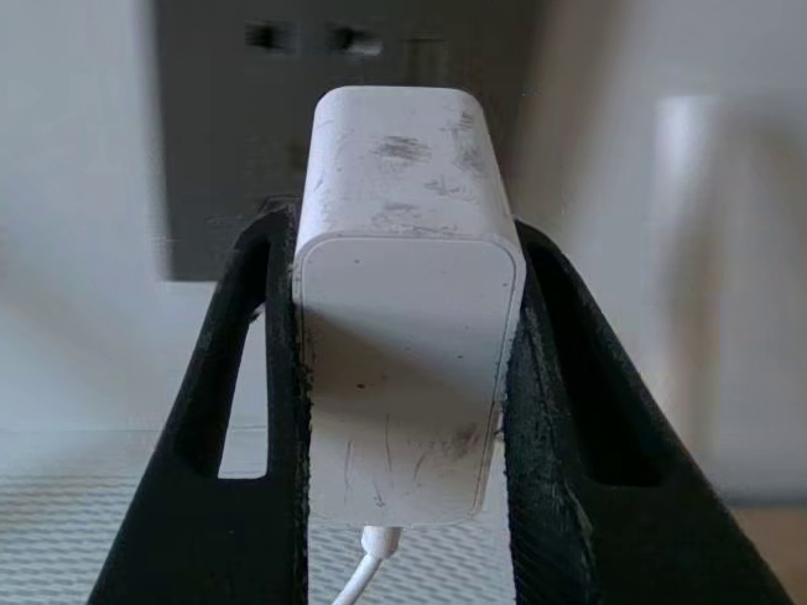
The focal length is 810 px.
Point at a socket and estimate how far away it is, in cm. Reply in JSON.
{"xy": [348, 67], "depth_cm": 18.5}
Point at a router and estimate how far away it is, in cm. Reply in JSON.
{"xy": [26, 536], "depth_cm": 21.3}
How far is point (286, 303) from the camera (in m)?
0.10
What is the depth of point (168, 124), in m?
0.19
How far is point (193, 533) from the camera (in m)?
0.07
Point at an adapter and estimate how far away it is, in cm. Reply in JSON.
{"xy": [409, 314], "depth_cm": 10.5}
